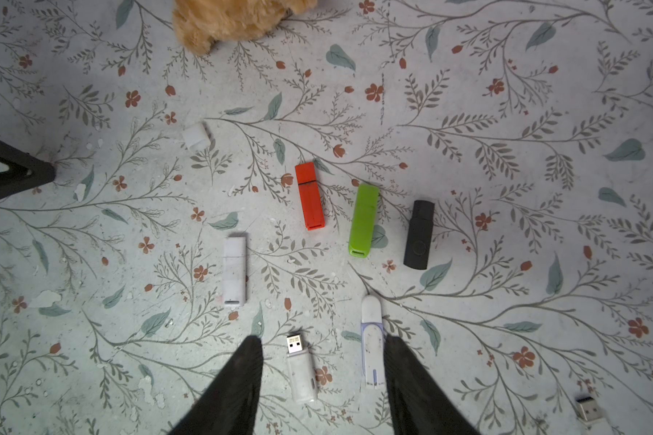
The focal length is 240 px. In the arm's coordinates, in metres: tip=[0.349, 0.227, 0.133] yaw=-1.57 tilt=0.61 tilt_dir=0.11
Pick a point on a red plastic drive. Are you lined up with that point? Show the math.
Red plastic drive: pixel (309, 195)
Spot straight below the gripper: (334, 296)
Offset right in the picture ≈ -0.022 m
Offset up in the picture ≈ 0.081 m
Picture right, in the arm's axes = (cos(yaw), sin(yaw)) = (cos(-1.57), sin(-1.57)) = (0.001, -1.000)
Picture up, in the arm's axes = (-sin(yaw), cos(yaw)) = (1.000, 0.001)
Move = offset right * picture right + offset up * picture up = -0.022 * (0.001, -1.000) + 0.081 * (1.000, 0.001) = (0.081, 0.022) m
New position = tip + move = (0.349, 0.227) + (0.081, 0.022) = (0.430, 0.249) m
Distance to move = sqrt(0.081^2 + 0.022^2) = 0.084 m
Lined up (within 0.02 m)? 0.084 >= 0.02, so no
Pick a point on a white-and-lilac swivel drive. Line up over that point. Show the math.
White-and-lilac swivel drive: pixel (372, 341)
Spot straight below the gripper: (334, 296)
Offset right in the picture ≈ 0.031 m
Offset up in the picture ≈ -0.031 m
Picture right, in the arm's axes = (cos(yaw), sin(yaw)) = (cos(-1.57), sin(-1.57)) = (0.001, -1.000)
Picture up, in the arm's axes = (-sin(yaw), cos(yaw)) = (1.000, 0.001)
Move = offset right * picture right + offset up * picture up = 0.031 * (0.001, -1.000) + (-0.031) * (1.000, 0.001) = (-0.031, -0.031) m
New position = tip + move = (0.349, 0.227) + (-0.031, -0.031) = (0.318, 0.196) m
Distance to move = sqrt((-0.031)^2 + (-0.031)^2) = 0.044 m
Lined up before the move (within 0.02 m)? 0.044 >= 0.02, so no
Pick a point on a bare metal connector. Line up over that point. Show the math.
Bare metal connector: pixel (295, 344)
Spot straight below the gripper: (334, 296)
Offset right in the picture ≈ -0.033 m
Offset up in the picture ≈ -0.037 m
Picture right, in the arm's axes = (cos(yaw), sin(yaw)) = (cos(-1.57), sin(-1.57)) = (0.001, -1.000)
Picture up, in the arm's axes = (-sin(yaw), cos(yaw)) = (1.000, 0.001)
Move = offset right * picture right + offset up * picture up = -0.033 * (0.001, -1.000) + (-0.037) * (1.000, 0.001) = (-0.037, 0.033) m
New position = tip + move = (0.349, 0.227) + (-0.037, 0.033) = (0.312, 0.260) m
Distance to move = sqrt((-0.037)^2 + 0.033^2) = 0.050 m
Lined up before the move (within 0.02 m)? 0.050 >= 0.02, so no
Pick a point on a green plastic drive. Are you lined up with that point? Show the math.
Green plastic drive: pixel (362, 220)
Spot straight below the gripper: (334, 296)
Offset right in the picture ≈ 0.024 m
Offset up in the picture ≈ 0.061 m
Picture right, in the arm's axes = (cos(yaw), sin(yaw)) = (cos(-1.57), sin(-1.57)) = (0.001, -1.000)
Picture up, in the arm's axes = (-sin(yaw), cos(yaw)) = (1.000, 0.001)
Move = offset right * picture right + offset up * picture up = 0.024 * (0.001, -1.000) + 0.061 * (1.000, 0.001) = (0.061, -0.024) m
New position = tip + move = (0.349, 0.227) + (0.061, -0.024) = (0.410, 0.203) m
Distance to move = sqrt(0.061^2 + (-0.024)^2) = 0.066 m
Lined up (within 0.02 m)? 0.066 >= 0.02, so no
